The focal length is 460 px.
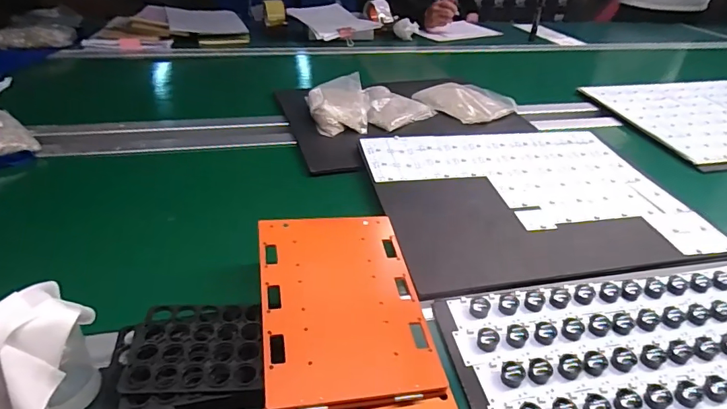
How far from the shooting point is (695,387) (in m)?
0.45

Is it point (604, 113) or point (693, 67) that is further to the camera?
point (693, 67)

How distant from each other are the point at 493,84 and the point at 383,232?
6.535ft

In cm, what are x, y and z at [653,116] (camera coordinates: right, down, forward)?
(63.1, -19.1, 99.2)

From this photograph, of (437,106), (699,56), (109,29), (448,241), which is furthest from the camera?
(699,56)

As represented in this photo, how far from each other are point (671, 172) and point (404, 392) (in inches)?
54.25

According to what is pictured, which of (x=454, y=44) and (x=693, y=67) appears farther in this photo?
(x=693, y=67)

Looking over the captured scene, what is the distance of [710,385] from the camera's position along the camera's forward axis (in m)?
0.45

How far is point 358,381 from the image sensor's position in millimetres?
398

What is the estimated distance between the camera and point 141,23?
122.5cm

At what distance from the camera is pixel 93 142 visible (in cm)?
80.3

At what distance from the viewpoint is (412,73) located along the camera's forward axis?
1.27m

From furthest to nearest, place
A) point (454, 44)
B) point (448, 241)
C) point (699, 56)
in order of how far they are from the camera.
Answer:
point (699, 56) → point (454, 44) → point (448, 241)

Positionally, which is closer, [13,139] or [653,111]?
[13,139]

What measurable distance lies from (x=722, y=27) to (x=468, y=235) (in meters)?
1.82

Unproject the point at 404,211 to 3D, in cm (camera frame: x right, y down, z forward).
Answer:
(5.9, 1.0, 66.1)

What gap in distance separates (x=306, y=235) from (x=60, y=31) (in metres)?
1.02

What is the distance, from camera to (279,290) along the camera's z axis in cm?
46.5

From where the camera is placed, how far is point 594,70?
6.977 feet

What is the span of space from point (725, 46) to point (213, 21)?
190.9 centimetres

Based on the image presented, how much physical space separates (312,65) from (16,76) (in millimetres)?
691

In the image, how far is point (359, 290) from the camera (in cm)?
47.8

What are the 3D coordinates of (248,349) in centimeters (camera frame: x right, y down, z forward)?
(-11.2, 14.1, 44.4)
